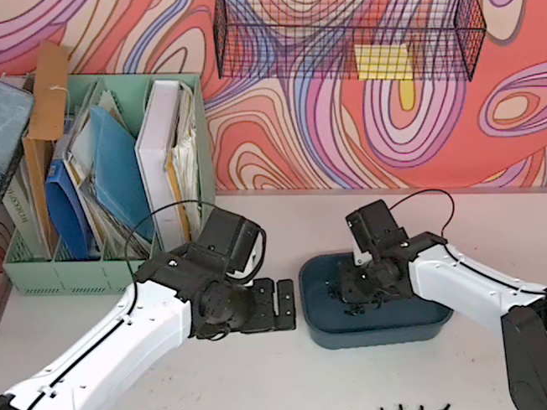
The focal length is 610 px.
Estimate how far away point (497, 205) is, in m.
1.254
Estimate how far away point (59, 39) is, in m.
1.010
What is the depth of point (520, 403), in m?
0.629
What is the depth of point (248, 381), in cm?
97.9
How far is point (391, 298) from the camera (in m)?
0.959
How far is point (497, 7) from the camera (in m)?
0.983
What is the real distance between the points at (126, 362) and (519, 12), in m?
0.837
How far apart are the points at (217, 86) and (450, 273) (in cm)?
58.7
